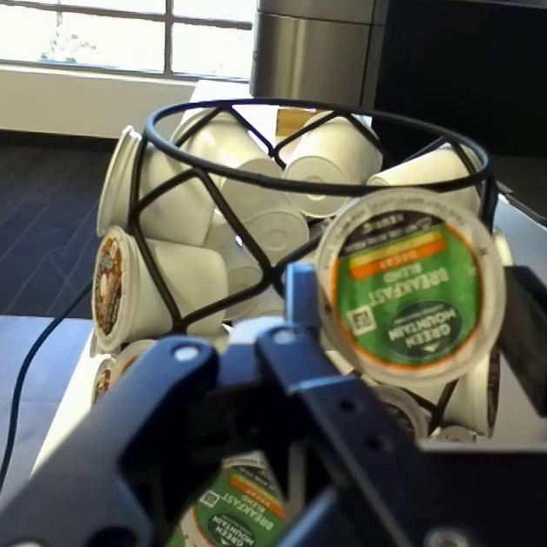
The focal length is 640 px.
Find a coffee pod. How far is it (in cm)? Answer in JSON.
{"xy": [415, 270], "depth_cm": 16.0}
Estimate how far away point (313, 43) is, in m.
0.657
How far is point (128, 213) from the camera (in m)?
0.252
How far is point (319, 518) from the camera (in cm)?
8.3
